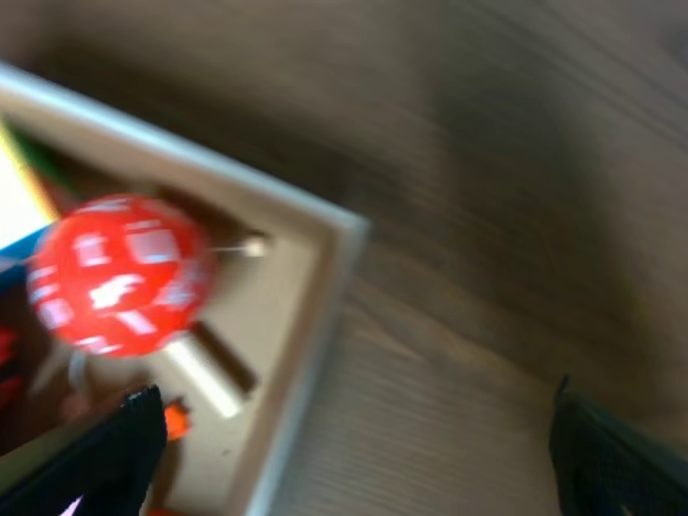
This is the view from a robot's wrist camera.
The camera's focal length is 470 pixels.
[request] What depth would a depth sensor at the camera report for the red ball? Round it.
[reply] about 6 in
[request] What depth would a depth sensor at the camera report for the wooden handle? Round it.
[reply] about 9 in
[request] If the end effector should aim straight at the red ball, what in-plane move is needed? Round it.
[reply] 3 in to the left, then 0 in up
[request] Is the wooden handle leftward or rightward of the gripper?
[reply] left
